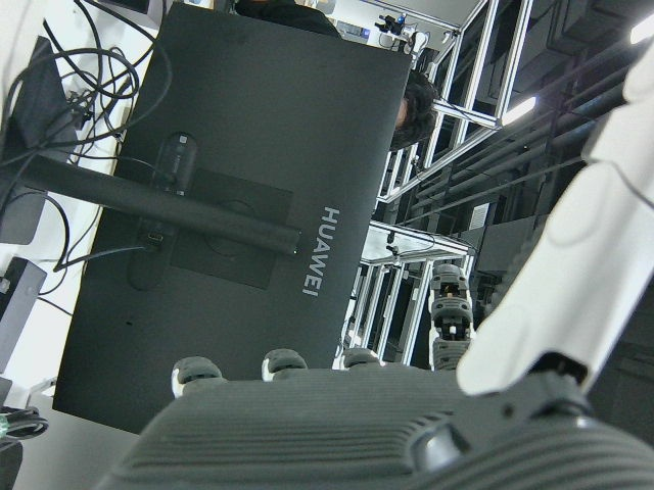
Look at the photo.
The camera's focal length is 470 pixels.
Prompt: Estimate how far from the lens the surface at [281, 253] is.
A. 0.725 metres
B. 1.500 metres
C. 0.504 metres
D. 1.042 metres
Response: C

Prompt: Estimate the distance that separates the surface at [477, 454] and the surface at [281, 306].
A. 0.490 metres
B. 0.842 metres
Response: A

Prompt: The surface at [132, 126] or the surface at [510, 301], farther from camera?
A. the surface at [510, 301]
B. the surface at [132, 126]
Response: B

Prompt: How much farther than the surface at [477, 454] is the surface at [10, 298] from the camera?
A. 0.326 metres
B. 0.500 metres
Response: B

